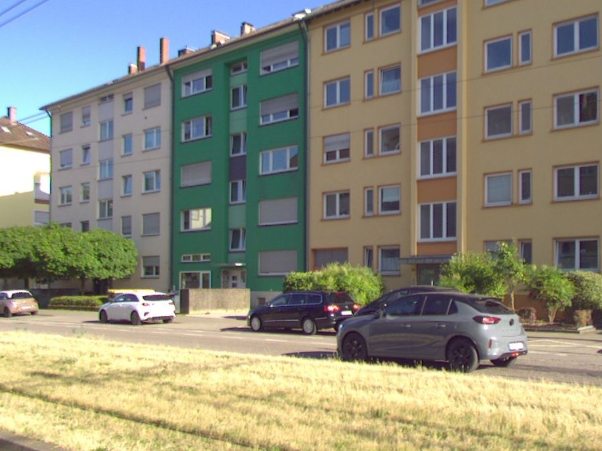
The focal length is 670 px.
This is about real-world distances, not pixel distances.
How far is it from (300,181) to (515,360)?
2589 centimetres

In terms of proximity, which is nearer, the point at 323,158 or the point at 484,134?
the point at 484,134

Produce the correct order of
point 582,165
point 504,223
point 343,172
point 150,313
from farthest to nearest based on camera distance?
point 343,172, point 150,313, point 504,223, point 582,165

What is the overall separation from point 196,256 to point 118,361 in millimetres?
31158

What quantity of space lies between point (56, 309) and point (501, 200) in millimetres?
29084

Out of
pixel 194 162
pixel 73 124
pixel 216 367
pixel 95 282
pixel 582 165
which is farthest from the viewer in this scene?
pixel 73 124

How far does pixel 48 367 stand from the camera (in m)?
10.4

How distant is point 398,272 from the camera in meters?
33.7

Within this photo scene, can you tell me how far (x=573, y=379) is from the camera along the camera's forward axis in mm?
10707

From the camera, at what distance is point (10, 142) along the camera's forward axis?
224ft

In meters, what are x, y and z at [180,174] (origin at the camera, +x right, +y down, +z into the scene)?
(-7.57, -3.10, 43.73)

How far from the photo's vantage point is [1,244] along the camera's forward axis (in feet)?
151

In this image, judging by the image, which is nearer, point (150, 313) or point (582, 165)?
point (582, 165)

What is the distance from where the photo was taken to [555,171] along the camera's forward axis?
26518 mm

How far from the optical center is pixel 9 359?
1189cm

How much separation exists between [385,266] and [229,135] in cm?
1435

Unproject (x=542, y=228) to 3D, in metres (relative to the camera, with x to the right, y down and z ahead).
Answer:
(9.86, 0.13, 26.56)

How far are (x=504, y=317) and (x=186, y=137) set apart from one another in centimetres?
3610

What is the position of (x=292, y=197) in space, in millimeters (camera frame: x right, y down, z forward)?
(-379, -1480, 36575)

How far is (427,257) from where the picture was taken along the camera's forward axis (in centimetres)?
3003

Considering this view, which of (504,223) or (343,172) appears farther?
(343,172)

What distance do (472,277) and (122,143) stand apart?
30.8 meters

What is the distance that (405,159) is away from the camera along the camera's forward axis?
3157 centimetres
